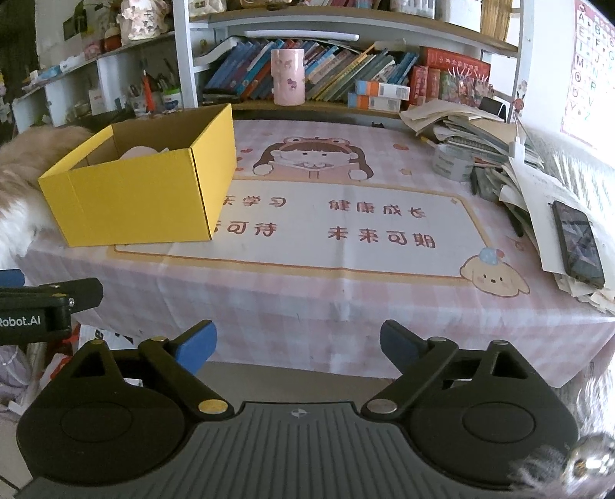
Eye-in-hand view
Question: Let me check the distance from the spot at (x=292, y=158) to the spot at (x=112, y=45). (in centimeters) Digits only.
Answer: 84.6

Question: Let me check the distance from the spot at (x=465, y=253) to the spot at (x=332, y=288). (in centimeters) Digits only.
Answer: 18.6

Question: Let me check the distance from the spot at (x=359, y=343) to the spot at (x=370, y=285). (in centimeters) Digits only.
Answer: 7.4

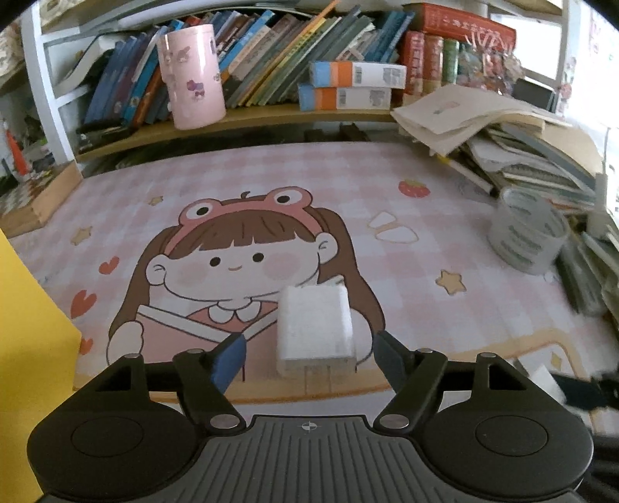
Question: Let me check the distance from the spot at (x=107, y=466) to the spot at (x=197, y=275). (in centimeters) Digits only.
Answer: 19.9

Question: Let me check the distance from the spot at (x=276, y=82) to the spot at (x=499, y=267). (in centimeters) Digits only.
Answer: 43.0

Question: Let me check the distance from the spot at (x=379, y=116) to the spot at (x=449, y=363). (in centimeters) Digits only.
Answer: 42.1

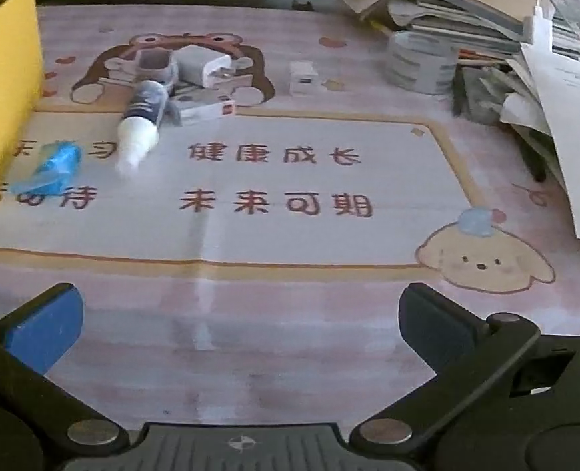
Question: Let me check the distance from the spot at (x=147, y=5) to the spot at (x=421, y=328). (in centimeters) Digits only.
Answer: 73.8

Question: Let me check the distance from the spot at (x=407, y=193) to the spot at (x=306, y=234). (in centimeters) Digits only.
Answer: 9.6

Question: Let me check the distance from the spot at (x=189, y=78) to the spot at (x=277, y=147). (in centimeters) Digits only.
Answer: 14.5

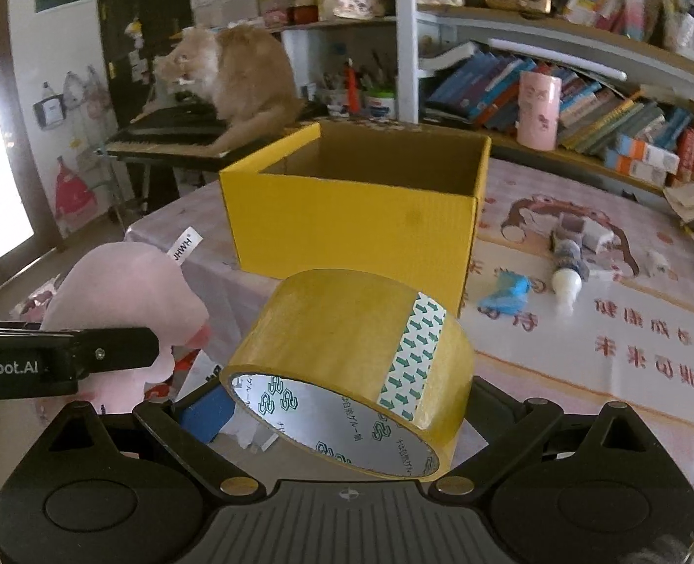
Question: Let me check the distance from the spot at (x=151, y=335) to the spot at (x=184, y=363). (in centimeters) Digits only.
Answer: 98.3

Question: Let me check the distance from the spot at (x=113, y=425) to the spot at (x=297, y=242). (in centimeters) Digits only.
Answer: 28.4

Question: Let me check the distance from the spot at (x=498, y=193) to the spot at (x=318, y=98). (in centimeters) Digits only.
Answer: 73.7

